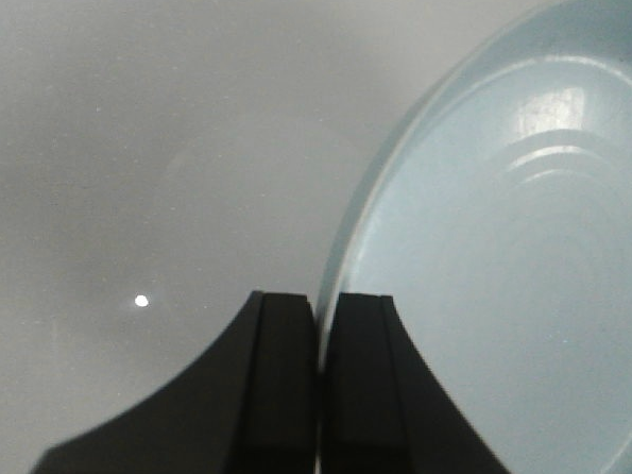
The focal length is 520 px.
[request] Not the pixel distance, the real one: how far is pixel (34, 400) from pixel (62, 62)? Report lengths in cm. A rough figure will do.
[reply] 13
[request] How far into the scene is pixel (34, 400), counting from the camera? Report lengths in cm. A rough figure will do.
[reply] 21
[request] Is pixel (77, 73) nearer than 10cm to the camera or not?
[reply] No
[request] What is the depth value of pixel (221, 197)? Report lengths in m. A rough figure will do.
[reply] 0.23
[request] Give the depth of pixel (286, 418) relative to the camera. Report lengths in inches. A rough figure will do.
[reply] 3
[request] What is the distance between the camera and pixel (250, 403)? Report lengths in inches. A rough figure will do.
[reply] 3
